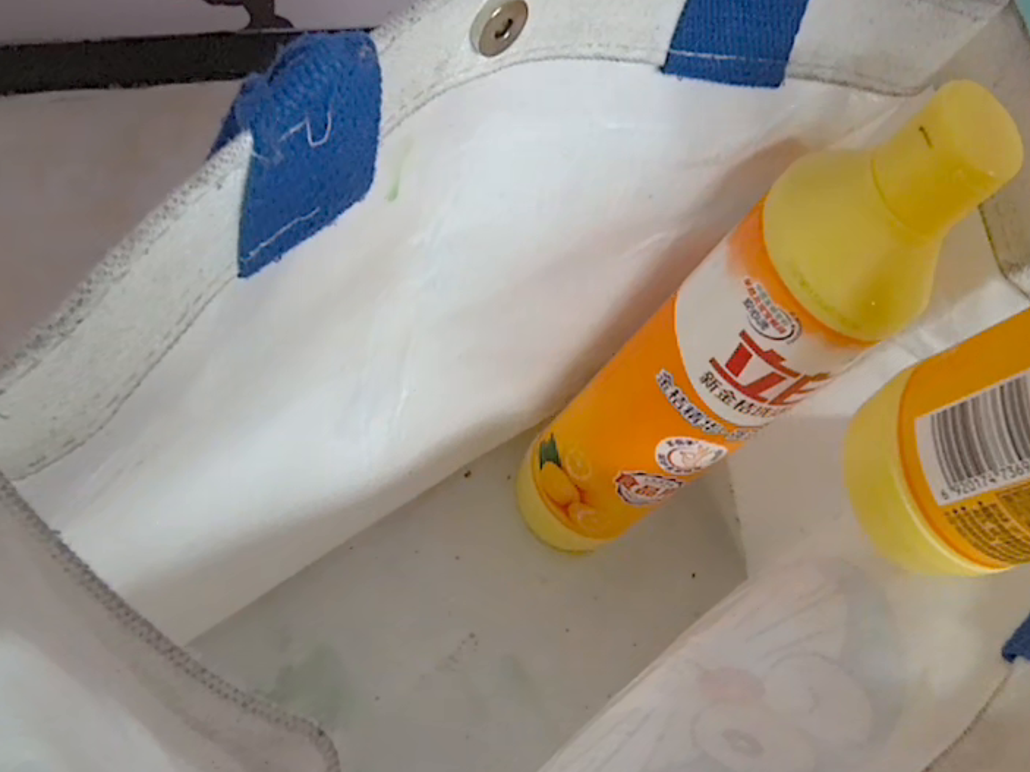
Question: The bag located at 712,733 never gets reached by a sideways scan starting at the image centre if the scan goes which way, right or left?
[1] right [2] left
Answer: 2

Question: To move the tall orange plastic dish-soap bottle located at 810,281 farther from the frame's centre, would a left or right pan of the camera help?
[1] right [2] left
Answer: 2

